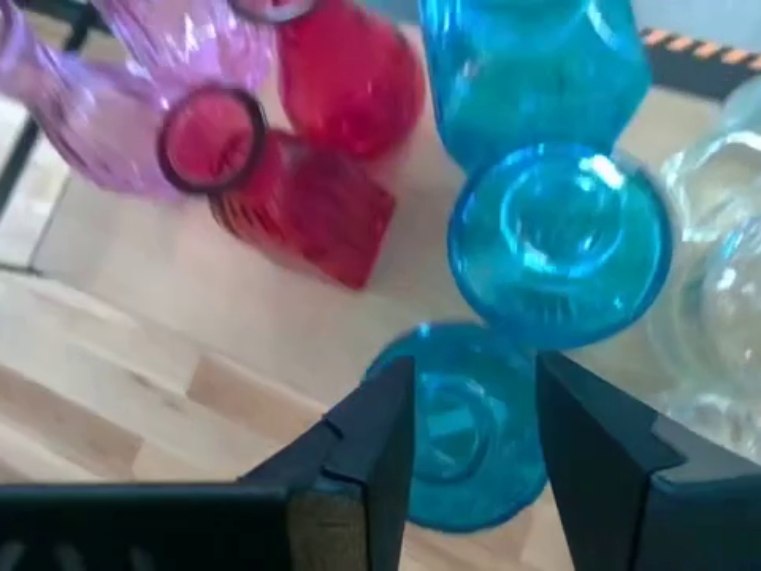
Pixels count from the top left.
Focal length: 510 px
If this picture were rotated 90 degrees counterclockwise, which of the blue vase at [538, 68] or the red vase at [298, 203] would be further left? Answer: the blue vase
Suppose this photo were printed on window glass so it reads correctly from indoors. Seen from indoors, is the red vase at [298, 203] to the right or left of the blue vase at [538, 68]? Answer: left
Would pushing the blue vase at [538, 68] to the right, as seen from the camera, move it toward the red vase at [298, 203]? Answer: no
